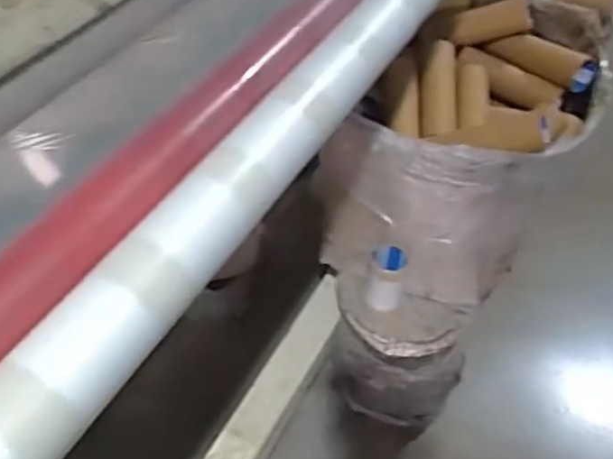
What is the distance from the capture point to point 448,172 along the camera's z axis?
1263 mm

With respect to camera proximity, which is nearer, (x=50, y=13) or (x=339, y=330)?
(x=50, y=13)

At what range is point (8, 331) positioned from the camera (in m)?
0.533

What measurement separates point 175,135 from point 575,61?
3.502ft

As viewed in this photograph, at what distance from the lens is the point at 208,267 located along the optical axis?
1.988 feet

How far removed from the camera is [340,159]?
1.372 metres

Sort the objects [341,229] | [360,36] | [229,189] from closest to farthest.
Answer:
[229,189], [360,36], [341,229]

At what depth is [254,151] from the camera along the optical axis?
0.663 metres

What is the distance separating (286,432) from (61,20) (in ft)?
3.364

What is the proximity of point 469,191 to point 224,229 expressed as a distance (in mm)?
777

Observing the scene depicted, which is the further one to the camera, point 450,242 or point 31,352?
point 450,242

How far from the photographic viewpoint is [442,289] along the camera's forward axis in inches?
55.50

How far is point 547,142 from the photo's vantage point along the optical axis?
4.103 ft

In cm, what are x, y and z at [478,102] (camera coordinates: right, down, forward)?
(38.5, -28.4, 142.9)

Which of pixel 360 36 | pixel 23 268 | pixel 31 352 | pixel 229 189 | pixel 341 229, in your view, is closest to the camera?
pixel 31 352

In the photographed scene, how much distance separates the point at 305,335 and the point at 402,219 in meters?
0.390

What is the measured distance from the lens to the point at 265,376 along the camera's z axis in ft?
4.947

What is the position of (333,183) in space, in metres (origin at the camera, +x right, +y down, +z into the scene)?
(0.060, -0.102, 1.412)

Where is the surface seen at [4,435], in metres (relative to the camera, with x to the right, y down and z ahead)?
(-0.220, 0.150, 0.459)

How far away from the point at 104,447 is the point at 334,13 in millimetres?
1268

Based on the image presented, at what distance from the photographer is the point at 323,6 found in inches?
34.68

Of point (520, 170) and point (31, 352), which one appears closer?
point (31, 352)

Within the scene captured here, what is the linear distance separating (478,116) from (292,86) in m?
0.778
